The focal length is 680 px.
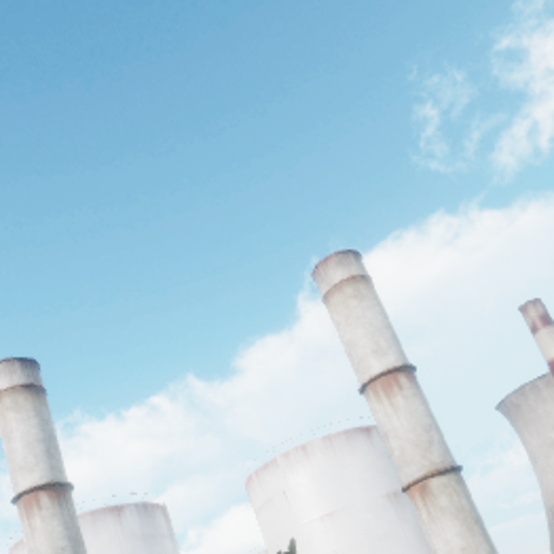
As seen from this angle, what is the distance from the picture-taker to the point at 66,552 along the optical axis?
56476mm

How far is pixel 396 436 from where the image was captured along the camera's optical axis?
63.5 meters

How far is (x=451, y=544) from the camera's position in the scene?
57740mm

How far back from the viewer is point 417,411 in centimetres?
6412

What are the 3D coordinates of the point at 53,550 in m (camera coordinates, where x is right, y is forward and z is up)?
(-20.36, 56.20, -24.93)

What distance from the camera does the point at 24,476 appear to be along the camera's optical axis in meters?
60.0

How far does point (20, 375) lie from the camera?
65745 millimetres

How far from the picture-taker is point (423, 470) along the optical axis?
61145mm

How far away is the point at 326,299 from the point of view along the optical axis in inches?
2861

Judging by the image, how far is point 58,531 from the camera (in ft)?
188
